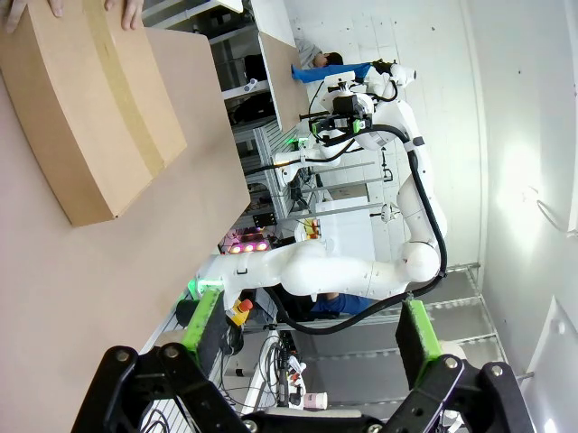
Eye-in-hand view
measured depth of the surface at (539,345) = 2.35 m
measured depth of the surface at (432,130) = 3.03 m
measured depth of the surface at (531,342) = 2.55 m
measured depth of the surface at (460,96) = 2.78 m
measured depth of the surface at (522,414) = 0.06 m
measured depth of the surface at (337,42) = 2.67 m
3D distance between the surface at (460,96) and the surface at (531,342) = 2.58 m
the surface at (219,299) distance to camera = 0.13 m
